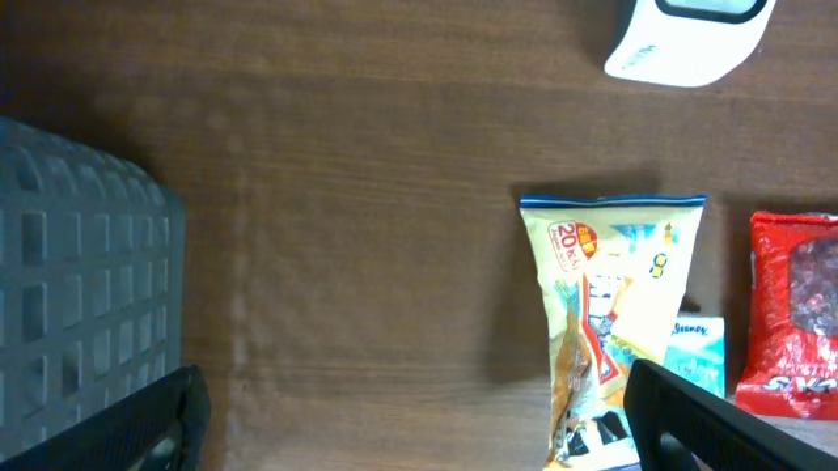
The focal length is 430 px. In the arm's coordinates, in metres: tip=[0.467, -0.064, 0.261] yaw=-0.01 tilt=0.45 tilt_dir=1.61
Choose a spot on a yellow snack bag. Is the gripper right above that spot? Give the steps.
Yellow snack bag: at (612, 242)
Where the gripper would land: (428, 272)
Offset right in the picture ~ 0.141 m
Offset up in the picture ~ 0.028 m
Picture right, in the arm's axes = (cos(yaw), sin(yaw)) = (cos(-0.01), sin(-0.01)) = (1.000, -0.010)
Picture up, in the arm's axes = (-sin(yaw), cos(yaw)) = (0.010, 1.000)
Move = offset right * picture right + offset up * picture up = 0.141 * (1.000, -0.010) + 0.028 * (0.010, 1.000) = (0.141, 0.027) m
Target = tip + move = (0.467, -0.064) + (0.141, 0.027) = (0.608, -0.037) m
Length of the move = sqrt(0.141**2 + 0.027**2) = 0.144 m
Lined up (within 0.02 m)? 0.144 >= 0.02, so no
